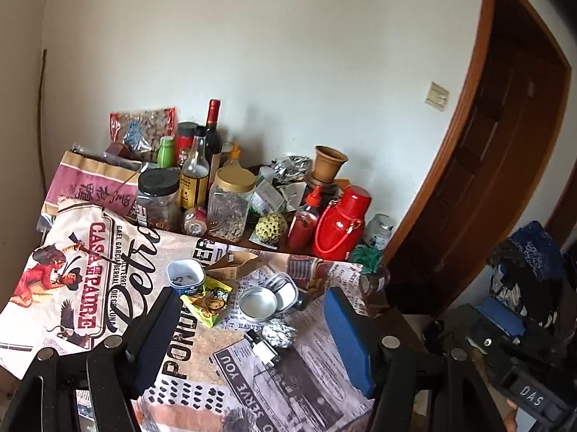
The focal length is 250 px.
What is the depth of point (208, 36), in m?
0.553
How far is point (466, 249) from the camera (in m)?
1.177
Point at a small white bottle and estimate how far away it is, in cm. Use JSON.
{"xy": [263, 347], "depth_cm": 37.9}
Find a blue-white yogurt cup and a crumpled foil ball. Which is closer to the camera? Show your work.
Blue-white yogurt cup: pixel (185, 276), depth ≈ 46.0 cm
Crumpled foil ball: pixel (278, 331), depth ≈ 39.3 cm
Compare the depths: 39.3 < 46.0
Closer: crumpled foil ball
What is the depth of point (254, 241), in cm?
61.4
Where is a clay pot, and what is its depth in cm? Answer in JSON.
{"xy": [328, 164], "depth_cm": 55.2}
